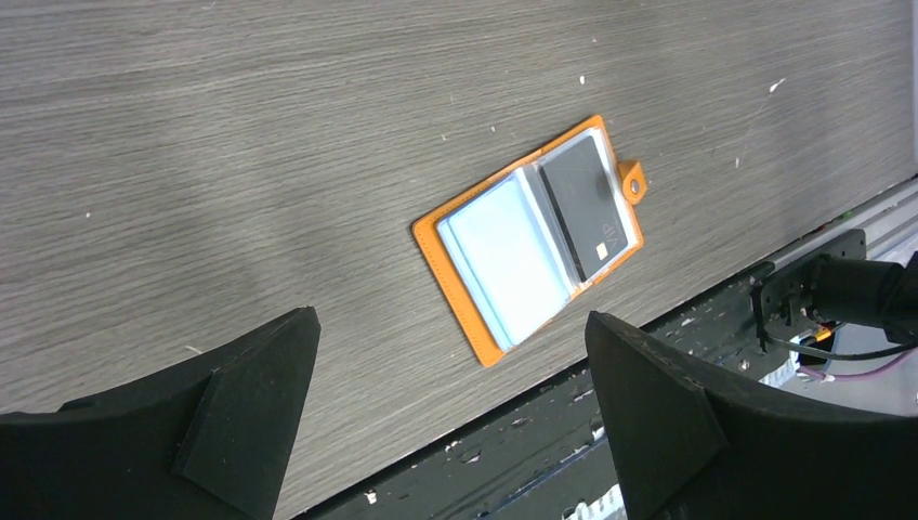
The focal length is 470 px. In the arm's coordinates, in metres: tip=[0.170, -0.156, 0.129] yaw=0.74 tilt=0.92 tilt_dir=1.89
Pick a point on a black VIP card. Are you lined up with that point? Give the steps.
Black VIP card: at (575, 179)
Where the gripper would land if it went straight down: (348, 283)
Gap right in the image ≈ 0.147 m
Gap up in the image ≈ 0.063 m
Image right, in the arm's axes = (cos(yaw), sin(yaw)) = (cos(0.74), sin(0.74)) = (0.738, 0.674)
Image up, in the arm's axes = (-sin(yaw), cos(yaw)) = (-0.674, 0.738)
Move = gap right · image right + gap up · image up = 0.147 · (0.738, 0.674) + 0.063 · (-0.674, 0.738) = (0.066, 0.146) m
Goal = tip + move = (0.170, -0.156) + (0.066, 0.146) = (0.236, -0.010) m
Distance to move = √(0.066² + 0.146²) = 0.160 m
Lined up (within 0.02 m)? 0.160 ≥ 0.02, so no
